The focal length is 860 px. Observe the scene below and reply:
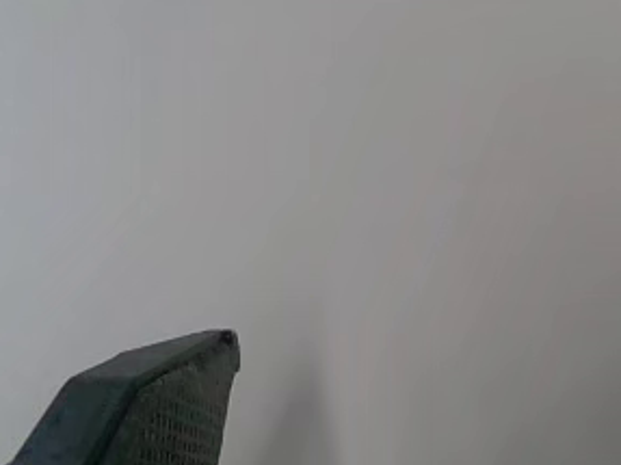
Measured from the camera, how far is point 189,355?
0.091m

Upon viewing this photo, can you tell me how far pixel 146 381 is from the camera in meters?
0.080

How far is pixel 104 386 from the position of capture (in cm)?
7.7

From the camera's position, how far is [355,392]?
0.419 ft

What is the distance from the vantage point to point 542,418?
0.386ft

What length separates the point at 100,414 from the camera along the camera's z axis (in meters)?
0.074

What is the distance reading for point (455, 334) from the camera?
0.431ft

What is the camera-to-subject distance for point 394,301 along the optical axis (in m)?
0.138
